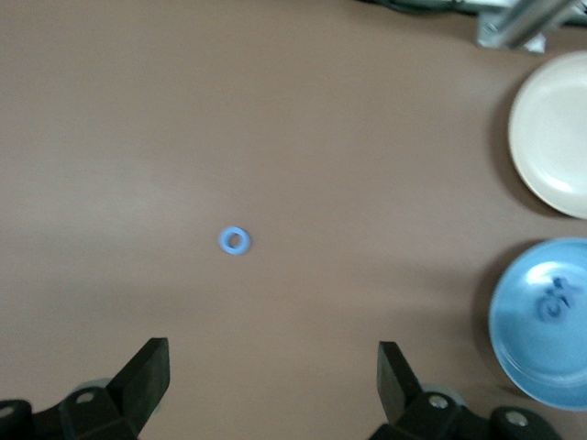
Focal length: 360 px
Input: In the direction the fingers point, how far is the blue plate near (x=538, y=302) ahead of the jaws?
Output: 25.8 centimeters.
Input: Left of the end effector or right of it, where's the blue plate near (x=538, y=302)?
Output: I'd say right.
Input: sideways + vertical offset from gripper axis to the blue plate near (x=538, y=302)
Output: It's 30.3 centimeters to the right and 5.6 centimeters down.
